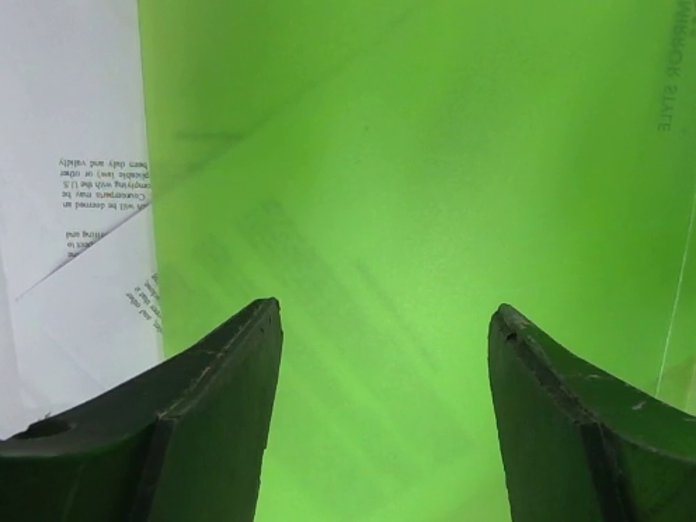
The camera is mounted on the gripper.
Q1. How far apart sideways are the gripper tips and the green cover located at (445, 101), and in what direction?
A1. right by 0.027 m

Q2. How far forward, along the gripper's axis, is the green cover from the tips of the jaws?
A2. 0.125 m

